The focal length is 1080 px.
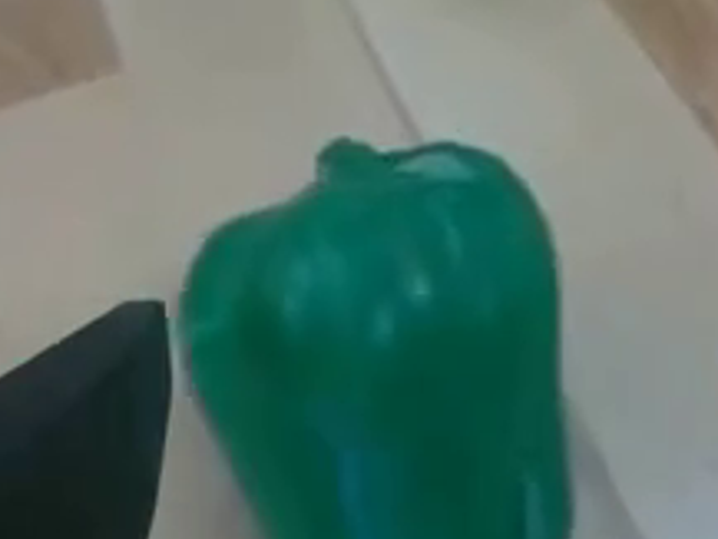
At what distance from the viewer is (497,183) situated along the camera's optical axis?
0.406ft

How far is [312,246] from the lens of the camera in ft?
0.387

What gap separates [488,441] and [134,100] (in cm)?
10.0

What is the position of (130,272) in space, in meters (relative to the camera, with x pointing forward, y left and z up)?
(0.169, 0.036, 0.000)

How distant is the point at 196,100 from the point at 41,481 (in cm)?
12.1

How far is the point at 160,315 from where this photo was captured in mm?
113

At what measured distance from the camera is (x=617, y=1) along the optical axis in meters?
0.195

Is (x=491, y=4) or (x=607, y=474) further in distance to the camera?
(x=491, y=4)

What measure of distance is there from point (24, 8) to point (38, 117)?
0.029 meters

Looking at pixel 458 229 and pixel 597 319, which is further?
pixel 597 319

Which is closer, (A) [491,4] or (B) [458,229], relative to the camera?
(B) [458,229]

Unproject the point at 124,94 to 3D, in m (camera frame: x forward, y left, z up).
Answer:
(0.188, 0.042, 0.031)

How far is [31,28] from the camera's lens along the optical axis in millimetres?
198

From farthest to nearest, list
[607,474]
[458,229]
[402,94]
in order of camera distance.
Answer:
1. [402,94]
2. [607,474]
3. [458,229]

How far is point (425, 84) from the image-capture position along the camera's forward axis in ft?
0.613

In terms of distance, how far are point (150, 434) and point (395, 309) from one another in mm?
29

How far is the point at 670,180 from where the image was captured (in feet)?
0.570

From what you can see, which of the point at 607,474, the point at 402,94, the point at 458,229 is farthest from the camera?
the point at 402,94

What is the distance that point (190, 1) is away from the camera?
7.89 inches

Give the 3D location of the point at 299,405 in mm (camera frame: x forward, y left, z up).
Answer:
(116, 6, -14)

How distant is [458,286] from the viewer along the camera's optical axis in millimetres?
115
